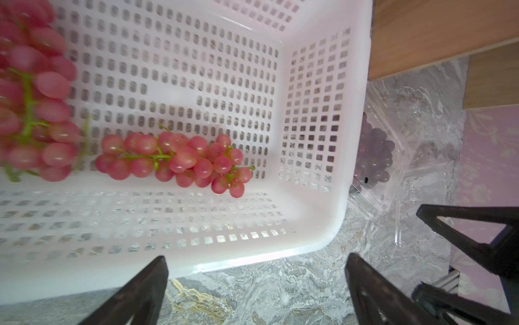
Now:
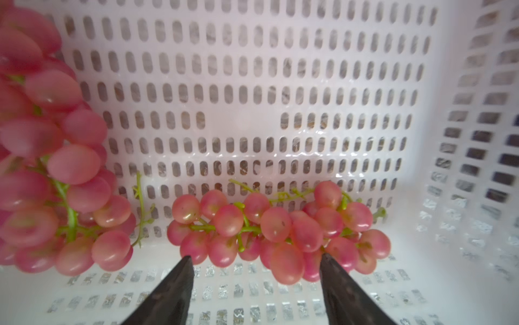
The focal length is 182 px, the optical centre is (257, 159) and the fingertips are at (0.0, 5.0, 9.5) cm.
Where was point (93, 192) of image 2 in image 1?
[60, 108]
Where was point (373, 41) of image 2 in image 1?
[247, 70]
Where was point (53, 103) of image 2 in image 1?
[48, 46]
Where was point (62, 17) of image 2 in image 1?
[57, 7]
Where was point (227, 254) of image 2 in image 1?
[145, 168]
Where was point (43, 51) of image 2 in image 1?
[47, 17]
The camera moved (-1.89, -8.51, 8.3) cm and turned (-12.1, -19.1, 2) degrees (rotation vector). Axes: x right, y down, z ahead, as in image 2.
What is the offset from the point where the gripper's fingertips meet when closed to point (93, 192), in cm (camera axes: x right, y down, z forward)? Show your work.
Same point in image 1: (60, 108)
Lens distortion: small
Without the rotation = (60, 108) rotated by (12.1, 19.1, -2) degrees = (150, 87)
Shift in y = 87 - 192 = -105 px
Pixels from centre = 87 - 159 = -72 px
Depth = (focal length · move down - pixels from centre · move ahead) / shift = (182 · (-8.51) - (-72) · 8.3) / (-105) = (-1548.82 - (-597.6)) / (-105) = -951.22 / (-105) = 9.1 cm
Right of the camera = (x - centre x) · depth / focal length = (93 - 257) · 9.1 / 182 = -8.2 cm
Down from the camera = (y - centre y) · depth / focal length = (192 - 159) · 9.1 / 182 = 1.7 cm
Offset = (right, down, depth) - fingertips = (-8.2, 1.7, 9.1) - (0.0, 5.0, 9.5) = (-8.2, -3.3, -0.4) cm
Between the fingers? no
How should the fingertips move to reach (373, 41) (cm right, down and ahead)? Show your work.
Same point in image 1: (247, 70)
Lens distortion: small
Without the rotation = (247, 70) rotated by (12.1, 19.1, -2) degrees = (308, 10)
Shift in x = 308 - 373 = -65 px
Pixels from centre = 308 - 257 = 51 px
Depth = (focal length · move right - pixels from centre · move ahead) / shift = (182 · (-1.89) - 51 · 8.3) / (-65) = (-343.98 - 423.3) / (-65) = -767.28 / (-65) = 11.8 cm
Right of the camera ≈ 7.5 cm
Down from the camera ≈ -7.2 cm
Offset = (right, down, depth) - fingertips = (7.5, -7.2, 11.8) - (0.0, 5.0, 9.5) = (7.5, -12.2, 2.3) cm
Between the fingers? no
